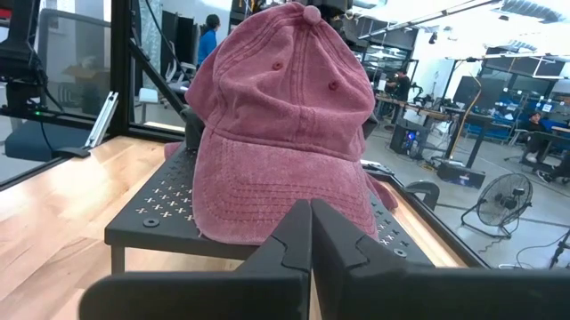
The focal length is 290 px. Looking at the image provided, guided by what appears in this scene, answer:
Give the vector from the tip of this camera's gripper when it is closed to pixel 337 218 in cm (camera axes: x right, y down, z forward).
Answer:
(0.6, -0.2, -2.3)

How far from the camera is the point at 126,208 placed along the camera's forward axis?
7.51 inches

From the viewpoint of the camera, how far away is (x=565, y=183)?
446.3 cm

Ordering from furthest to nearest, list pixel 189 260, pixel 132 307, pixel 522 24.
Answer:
pixel 522 24, pixel 189 260, pixel 132 307

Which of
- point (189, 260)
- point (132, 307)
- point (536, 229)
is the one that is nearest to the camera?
point (132, 307)

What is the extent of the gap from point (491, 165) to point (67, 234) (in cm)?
540.9

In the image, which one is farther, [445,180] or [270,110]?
[445,180]

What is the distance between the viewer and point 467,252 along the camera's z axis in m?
0.47

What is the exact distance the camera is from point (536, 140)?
476.8 centimetres

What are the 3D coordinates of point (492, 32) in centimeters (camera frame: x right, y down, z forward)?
(350.7, -216.2, 474.3)

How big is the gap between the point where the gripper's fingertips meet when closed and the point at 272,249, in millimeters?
44

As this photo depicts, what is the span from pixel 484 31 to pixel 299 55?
6.03 meters

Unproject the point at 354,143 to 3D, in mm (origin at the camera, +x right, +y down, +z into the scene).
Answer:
(58, -15, 233)

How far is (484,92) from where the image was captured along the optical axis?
13.221 feet

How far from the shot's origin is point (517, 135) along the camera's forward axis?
494.0cm

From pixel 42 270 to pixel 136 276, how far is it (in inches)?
14.25

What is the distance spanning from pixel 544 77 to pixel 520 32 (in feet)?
2.77

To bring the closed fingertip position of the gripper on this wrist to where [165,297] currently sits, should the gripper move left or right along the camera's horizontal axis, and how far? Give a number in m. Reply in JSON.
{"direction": "left", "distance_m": 0.025}

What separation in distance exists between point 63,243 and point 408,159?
5102 mm

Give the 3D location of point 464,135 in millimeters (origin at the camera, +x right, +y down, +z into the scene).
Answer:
(2838, -416, 4452)

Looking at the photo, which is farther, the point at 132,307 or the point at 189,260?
the point at 189,260

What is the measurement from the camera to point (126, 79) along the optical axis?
68.2cm

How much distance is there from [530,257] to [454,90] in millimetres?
2970

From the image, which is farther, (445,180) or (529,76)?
(529,76)

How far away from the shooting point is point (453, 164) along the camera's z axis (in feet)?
13.46

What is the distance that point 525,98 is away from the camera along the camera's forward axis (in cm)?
482.3

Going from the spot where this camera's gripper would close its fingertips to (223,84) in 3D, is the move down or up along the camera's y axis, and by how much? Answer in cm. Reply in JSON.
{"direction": "up", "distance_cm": 8.0}
